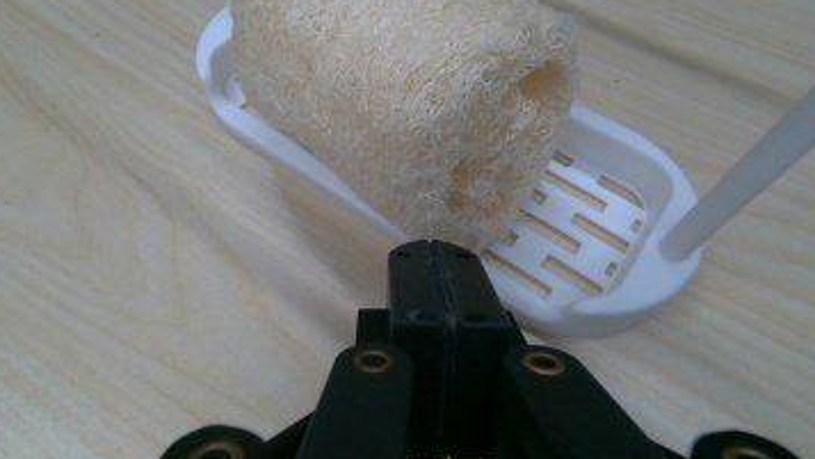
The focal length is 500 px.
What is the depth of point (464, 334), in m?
0.07
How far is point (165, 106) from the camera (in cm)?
17.2
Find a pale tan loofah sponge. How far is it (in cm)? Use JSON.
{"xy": [407, 65], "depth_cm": 9.9}
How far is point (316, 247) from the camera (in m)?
0.14
